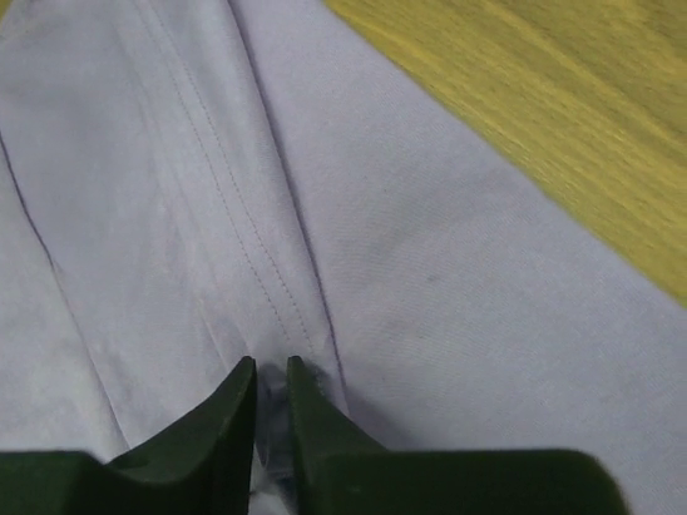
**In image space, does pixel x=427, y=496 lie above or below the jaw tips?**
Below

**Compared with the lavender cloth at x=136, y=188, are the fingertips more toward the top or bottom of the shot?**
Bottom

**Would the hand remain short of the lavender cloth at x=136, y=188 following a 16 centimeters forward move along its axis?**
Nope

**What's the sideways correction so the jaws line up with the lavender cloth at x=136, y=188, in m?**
0.053 to the left

